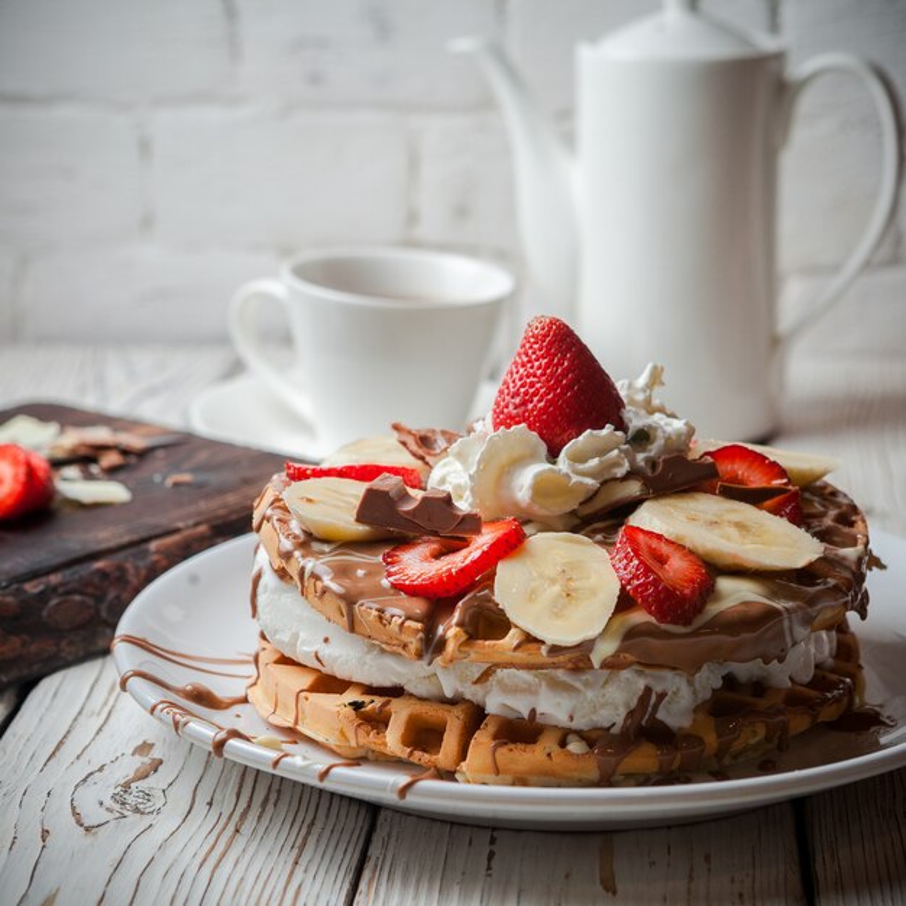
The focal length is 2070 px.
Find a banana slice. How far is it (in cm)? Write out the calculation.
Location: (728, 531)
Endpoints: (637, 510), (819, 556)
Apparent span = sqrt((819 - 637)**2 + (556 - 510)**2) = 188 px
Real span ~ 5.2 cm
Distance from the camera = focal length * real span / apparent span = 2070 * 5.2 / 188 = 57.3 cm
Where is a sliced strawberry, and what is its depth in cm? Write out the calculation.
Location: (450, 560)
Endpoints: (387, 579), (524, 537)
Apparent span = sqrt((524 - 387)**2 + (579 - 537)**2) = 143 px
Real span ~ 3.9 cm
Distance from the camera = focal length * real span / apparent span = 2070 * 3.9 / 143 = 56.5 cm
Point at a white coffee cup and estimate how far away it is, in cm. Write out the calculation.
Location: (377, 336)
Endpoints: (238, 350), (498, 322)
Apparent span = sqrt((498 - 238)**2 + (350 - 322)**2) = 262 px
Real span ~ 11.3 cm
Distance from the camera = focal length * real span / apparent span = 2070 * 11.3 / 262 = 89.3 cm
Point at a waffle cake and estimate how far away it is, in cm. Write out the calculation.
Location: (556, 597)
Endpoints: (252, 601), (864, 592)
Apparent span = sqrt((864 - 252)**2 + (601 - 592)**2) = 612 px
Real span ~ 16.9 cm
Distance from the camera = focal length * real span / apparent span = 2070 * 16.9 / 612 = 57.2 cm
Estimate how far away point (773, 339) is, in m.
0.91
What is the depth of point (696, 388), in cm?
88.9
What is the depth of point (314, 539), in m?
0.60
